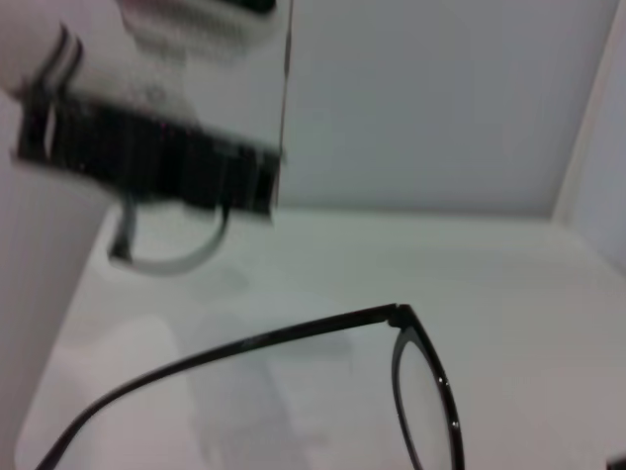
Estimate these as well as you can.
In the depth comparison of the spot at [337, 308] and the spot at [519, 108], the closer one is the spot at [337, 308].
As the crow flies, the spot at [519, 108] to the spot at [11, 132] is 0.59 m.
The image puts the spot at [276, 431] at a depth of 0.41 m.
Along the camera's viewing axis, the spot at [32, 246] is 0.74 m out.
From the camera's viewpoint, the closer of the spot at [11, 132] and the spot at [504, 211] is the spot at [11, 132].
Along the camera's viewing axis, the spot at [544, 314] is 0.57 m out.
